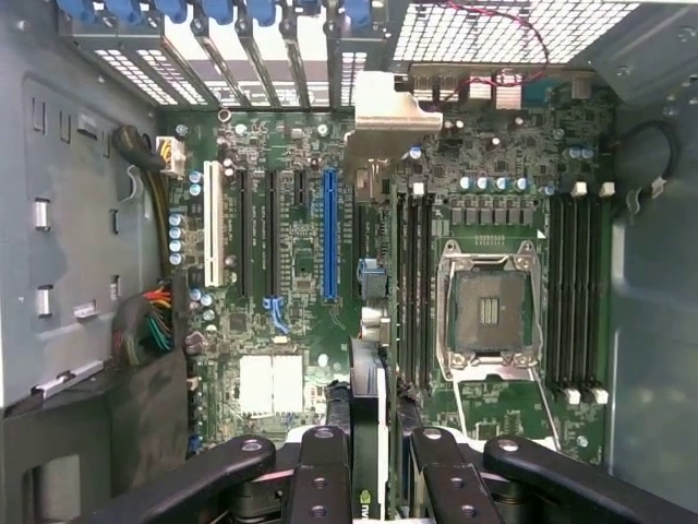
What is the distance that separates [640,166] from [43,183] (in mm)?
345

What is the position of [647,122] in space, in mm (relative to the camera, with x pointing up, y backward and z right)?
(91, -268, 189)

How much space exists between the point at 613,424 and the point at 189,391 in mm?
311

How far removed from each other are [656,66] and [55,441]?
0.34 m

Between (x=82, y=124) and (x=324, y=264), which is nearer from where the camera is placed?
(x=82, y=124)

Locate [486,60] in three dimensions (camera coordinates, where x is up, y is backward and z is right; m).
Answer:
(0.129, -0.267, 0.087)

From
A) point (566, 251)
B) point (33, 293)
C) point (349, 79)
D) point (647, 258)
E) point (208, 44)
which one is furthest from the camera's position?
point (566, 251)

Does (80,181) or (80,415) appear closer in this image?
(80,415)

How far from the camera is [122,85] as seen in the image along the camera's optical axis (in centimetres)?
25.2

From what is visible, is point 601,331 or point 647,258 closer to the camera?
point 647,258

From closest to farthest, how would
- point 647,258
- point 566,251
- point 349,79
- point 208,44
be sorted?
point 208,44 → point 349,79 → point 647,258 → point 566,251

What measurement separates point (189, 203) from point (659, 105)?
0.31 metres

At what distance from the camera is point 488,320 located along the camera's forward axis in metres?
0.31

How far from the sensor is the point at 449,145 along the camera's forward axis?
0.30 meters

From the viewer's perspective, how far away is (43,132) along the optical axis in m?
0.19

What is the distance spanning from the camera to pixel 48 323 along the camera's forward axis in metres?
0.19

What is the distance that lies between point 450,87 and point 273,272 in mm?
176

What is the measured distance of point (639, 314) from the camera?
287mm

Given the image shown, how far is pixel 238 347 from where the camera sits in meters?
0.31

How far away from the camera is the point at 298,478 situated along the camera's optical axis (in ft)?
0.28

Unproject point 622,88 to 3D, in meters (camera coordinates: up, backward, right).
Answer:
(0.107, -0.255, 0.164)

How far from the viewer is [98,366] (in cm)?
22.4

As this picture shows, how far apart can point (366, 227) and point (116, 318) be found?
16.9cm
